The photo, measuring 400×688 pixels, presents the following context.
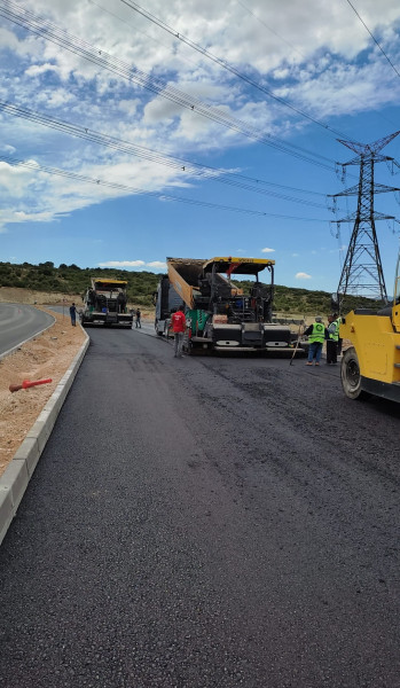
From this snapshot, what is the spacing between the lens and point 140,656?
2.22m

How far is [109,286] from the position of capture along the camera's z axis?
108 ft

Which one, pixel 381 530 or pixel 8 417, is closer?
pixel 381 530

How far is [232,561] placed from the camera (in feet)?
9.98

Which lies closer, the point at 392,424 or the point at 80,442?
the point at 80,442

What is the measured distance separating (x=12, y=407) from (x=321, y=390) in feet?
19.4

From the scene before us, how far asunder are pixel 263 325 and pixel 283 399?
7.05m

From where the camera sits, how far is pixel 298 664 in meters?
2.19

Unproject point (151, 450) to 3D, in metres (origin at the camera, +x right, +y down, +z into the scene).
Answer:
(-0.55, 1.21, 5.28)

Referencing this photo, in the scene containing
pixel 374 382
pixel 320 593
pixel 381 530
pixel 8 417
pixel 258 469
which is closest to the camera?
pixel 320 593

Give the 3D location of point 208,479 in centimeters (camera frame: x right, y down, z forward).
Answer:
(8, 130, 444)

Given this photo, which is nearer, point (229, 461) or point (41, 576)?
point (41, 576)

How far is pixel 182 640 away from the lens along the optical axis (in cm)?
232

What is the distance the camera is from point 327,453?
211 inches

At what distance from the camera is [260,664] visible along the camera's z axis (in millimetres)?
2180

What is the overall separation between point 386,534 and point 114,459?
2739 mm

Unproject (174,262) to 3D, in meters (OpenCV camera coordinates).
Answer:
(-1.07, -3.48, 19.72)

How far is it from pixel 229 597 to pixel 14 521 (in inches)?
70.9

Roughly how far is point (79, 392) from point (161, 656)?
21.5 ft

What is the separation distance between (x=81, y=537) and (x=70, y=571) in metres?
0.42

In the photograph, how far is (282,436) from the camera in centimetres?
600

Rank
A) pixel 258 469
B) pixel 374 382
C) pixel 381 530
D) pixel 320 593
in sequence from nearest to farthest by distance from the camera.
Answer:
pixel 320 593, pixel 381 530, pixel 258 469, pixel 374 382

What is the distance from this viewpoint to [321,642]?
2338 mm
